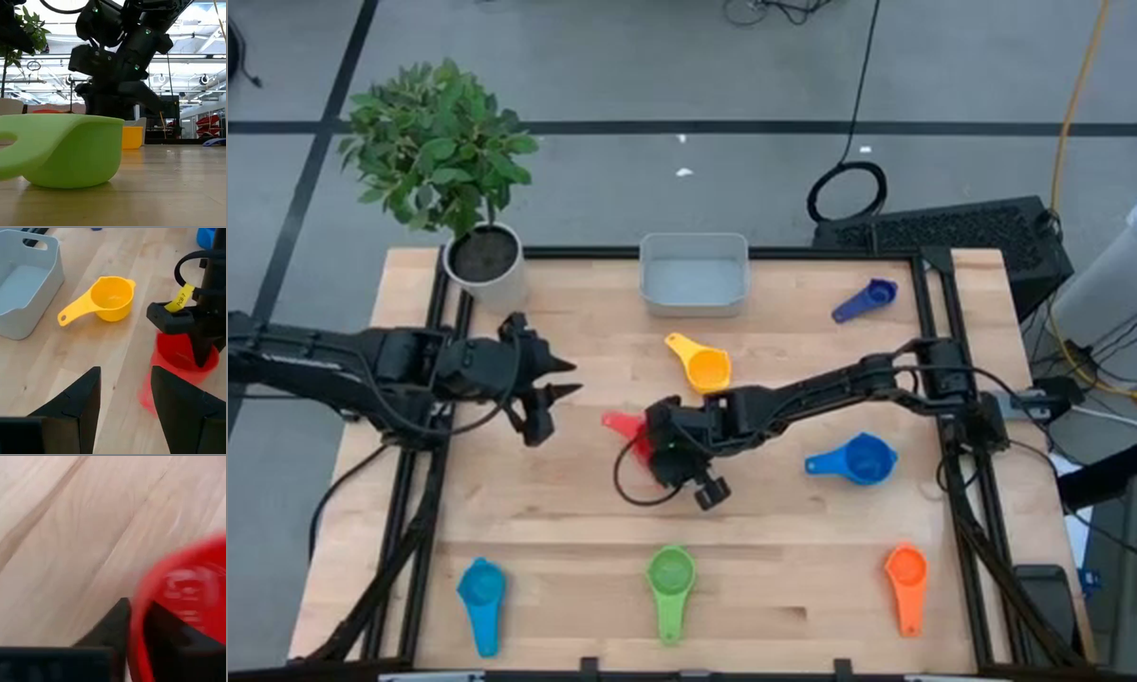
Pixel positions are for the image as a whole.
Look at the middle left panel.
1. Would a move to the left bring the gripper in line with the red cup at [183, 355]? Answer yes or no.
No.
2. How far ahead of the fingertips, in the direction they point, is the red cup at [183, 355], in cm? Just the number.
18.4
